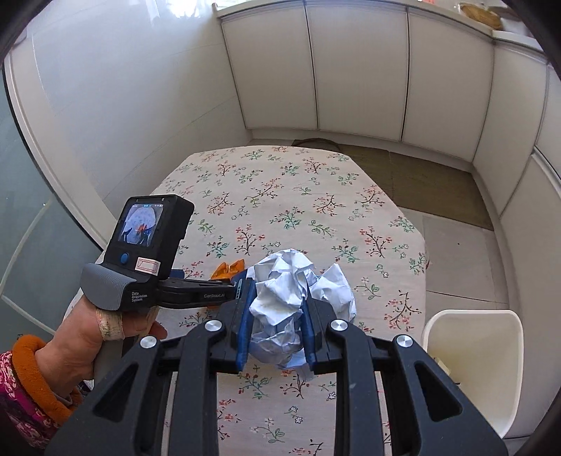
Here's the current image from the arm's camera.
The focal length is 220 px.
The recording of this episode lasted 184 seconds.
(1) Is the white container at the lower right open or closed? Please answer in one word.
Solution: Open
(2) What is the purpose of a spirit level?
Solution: A spirit level is used to check whether a surface is perfectly horizontal or vertical.
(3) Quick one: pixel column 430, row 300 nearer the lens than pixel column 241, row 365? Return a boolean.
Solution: false
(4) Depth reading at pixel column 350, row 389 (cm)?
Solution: 4.5 centimeters
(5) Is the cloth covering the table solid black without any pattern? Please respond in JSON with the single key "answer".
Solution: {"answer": "no"}
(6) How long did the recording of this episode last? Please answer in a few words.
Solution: 184 seconds
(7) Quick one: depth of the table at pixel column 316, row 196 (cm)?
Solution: 38.4 centimeters
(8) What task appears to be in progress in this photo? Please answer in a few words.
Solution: Picking up crumpled pale material
